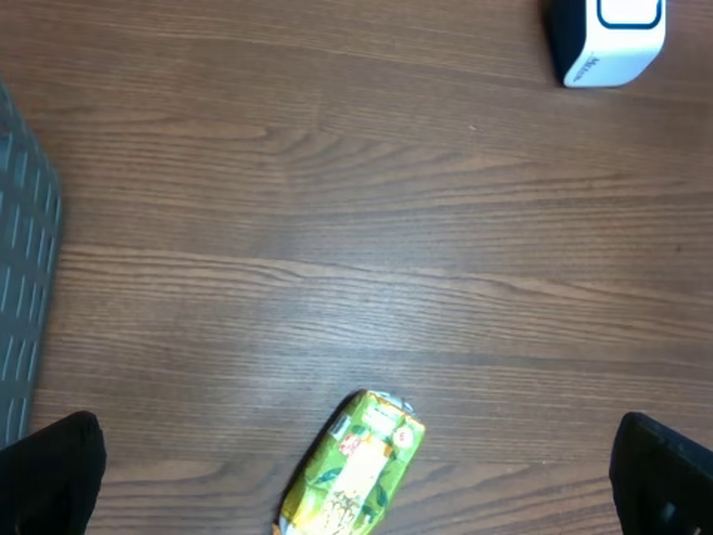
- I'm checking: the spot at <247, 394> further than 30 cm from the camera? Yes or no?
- yes
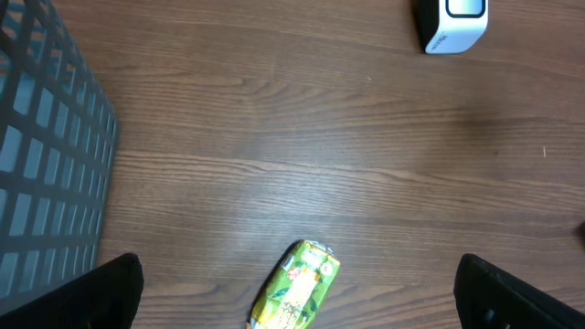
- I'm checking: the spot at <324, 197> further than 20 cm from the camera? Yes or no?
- yes
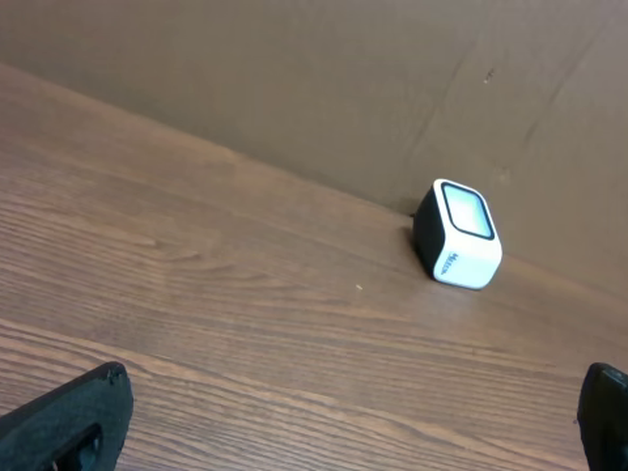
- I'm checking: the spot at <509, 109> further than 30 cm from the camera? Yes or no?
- yes
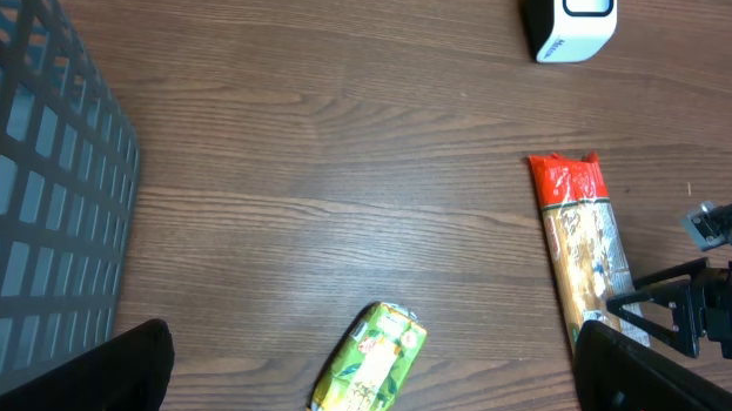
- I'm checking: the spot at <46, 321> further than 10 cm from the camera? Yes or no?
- yes
